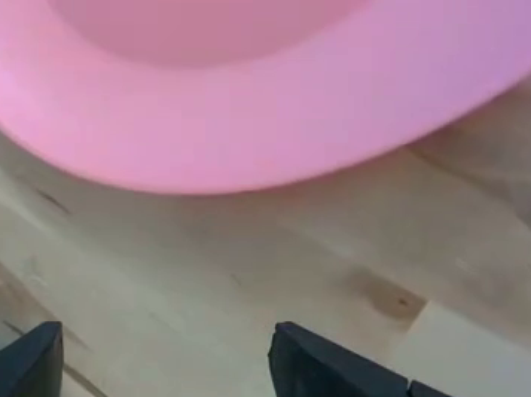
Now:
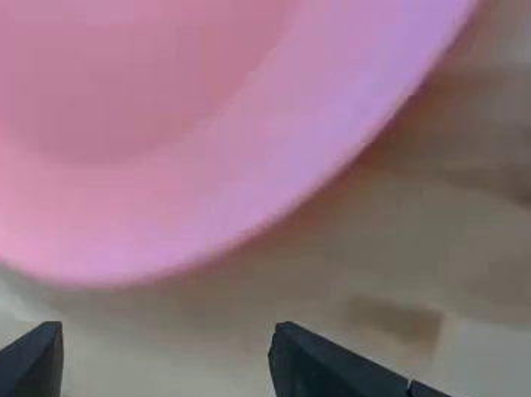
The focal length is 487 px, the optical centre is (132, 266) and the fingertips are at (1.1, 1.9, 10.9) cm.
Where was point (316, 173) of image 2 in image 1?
[366, 148]
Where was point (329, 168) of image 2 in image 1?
[381, 147]
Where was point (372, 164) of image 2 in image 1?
[417, 152]
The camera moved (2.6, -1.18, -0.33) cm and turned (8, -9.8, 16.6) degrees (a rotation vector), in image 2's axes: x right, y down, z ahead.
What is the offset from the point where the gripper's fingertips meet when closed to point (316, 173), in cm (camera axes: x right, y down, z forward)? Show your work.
Match in image 1: (366, 148)
Lens distortion: small
Corrected for the turn = (366, 148) rotated by (-8, 9.8, -16.6) degrees = (429, 132)
Shift in x = 429 - 316 = 113 px
Pixels from centre = 429 - 132 = 297 px
Depth = (focal length * move right - pixels from centre * move ahead) / shift = (487 * 2.6 - 297 * (-0.33)) / 113 = (1266.2 - (-98.01)) / 113 = 1364.21 / 113 = 12.1 cm
Right of the camera = (x - centre x) * depth / focal length = (316 - 132) * 12.1 / 487 = 4.6 cm
Down from the camera = (y - centre y) * depth / focal length = (173 - 266) * 12.1 / 487 = -2.3 cm
From the fingertips = (right, down, depth) - fingertips = (4.6, -2.3, 12.1) - (1.1, 1.9, 10.9) = (3.5, -4.2, 1.2) cm
Between the fingers? no
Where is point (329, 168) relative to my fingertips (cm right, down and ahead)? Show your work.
Match in image 1: (381, 147)
Lens distortion: small
Corrected for the turn = (381, 147) rotated by (-8, 9.8, -16.6) degrees = (445, 126)
Shift in x = 445 - 329 = 116 px
Pixels from centre = 445 - 132 = 313 px
Depth = (focal length * move right - pixels from centre * move ahead) / shift = (487 * 2.6 - 313 * (-0.33)) / 116 = (1266.2 - (-103.29)) / 116 = 1369.49 / 116 = 11.8 cm
Right of the camera = (x - centre x) * depth / focal length = (329 - 132) * 11.8 / 487 = 4.8 cm
Down from the camera = (y - centre y) * depth / focal length = (168 - 266) * 11.8 / 487 = -2.4 cm
From the fingertips = (right, down, depth) - fingertips = (4.8, -2.4, 11.8) - (1.1, 1.9, 10.9) = (3.7, -4.3, 0.9) cm
Between the fingers? no
